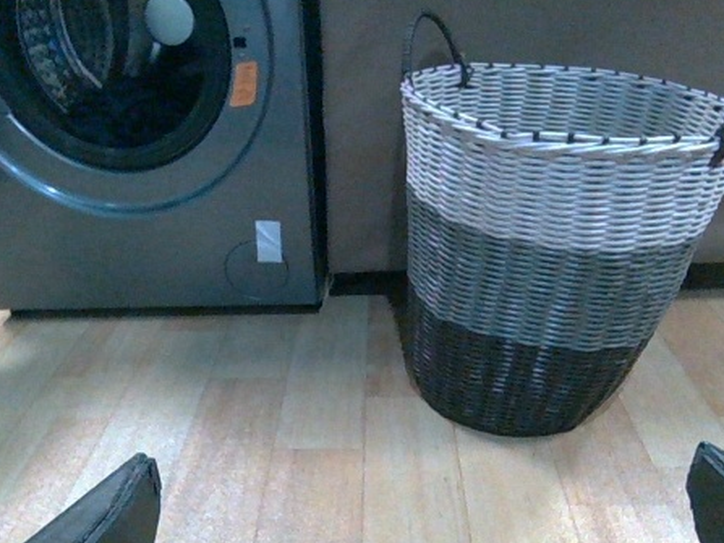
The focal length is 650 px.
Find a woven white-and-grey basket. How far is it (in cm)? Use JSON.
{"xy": [569, 187], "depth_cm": 68.6}
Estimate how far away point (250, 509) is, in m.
0.797
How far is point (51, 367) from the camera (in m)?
1.056
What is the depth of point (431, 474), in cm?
84.5
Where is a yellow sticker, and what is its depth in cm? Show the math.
Pixel: (245, 81)
Endpoints: (243, 105), (247, 62)
Apparent size = sqrt((247 - 243)^2 + (105 - 62)^2) = 43 px
Real size ≈ 5.9 cm
Distance from the camera = focal length * real size / apparent size = 650 * 5.9 / 43 = 89.2 cm
